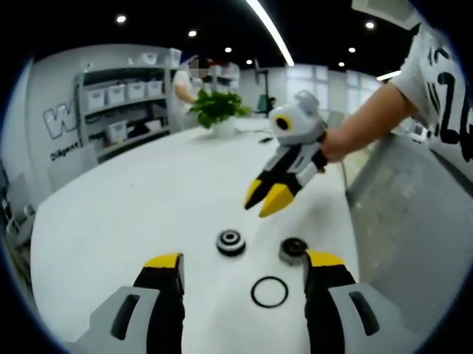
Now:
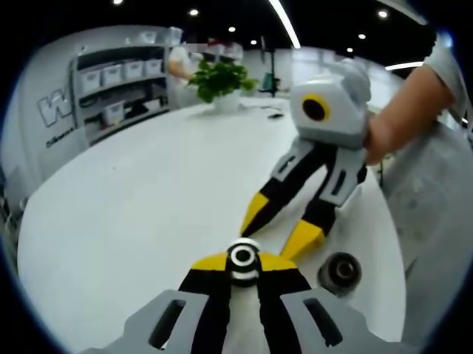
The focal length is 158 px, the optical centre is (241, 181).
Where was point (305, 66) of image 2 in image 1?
[299, 84]
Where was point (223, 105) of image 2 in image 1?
[220, 131]
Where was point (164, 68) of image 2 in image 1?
[165, 89]
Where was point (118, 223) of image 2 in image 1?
[144, 224]
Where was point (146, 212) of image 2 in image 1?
[166, 217]
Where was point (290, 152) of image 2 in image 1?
moved
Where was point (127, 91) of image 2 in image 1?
[129, 110]
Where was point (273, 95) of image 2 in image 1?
[267, 116]
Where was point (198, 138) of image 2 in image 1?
[200, 162]
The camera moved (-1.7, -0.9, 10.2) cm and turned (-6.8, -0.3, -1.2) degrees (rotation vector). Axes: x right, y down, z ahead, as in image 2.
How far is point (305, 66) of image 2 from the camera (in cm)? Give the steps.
Same point in image 1: (299, 84)
Lens distortion: too large to triangulate
Depth ≈ 365.6 cm
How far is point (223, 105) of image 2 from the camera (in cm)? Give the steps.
Same point in image 1: (220, 131)
Lens distortion: too large to triangulate
Depth ≈ 75.0 cm
